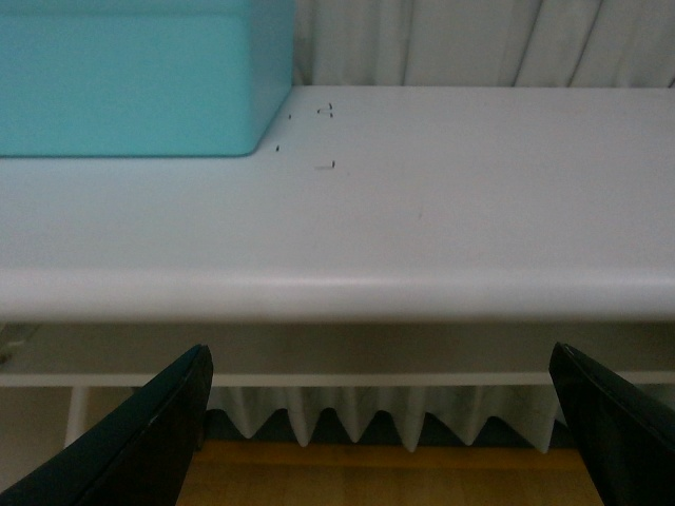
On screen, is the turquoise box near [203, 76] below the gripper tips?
No
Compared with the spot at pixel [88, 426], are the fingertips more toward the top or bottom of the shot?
Top
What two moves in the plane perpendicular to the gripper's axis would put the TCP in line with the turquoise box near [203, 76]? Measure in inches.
Left by 4.3 in, up by 1.2 in
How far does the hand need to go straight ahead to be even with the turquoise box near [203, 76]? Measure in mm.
261 mm
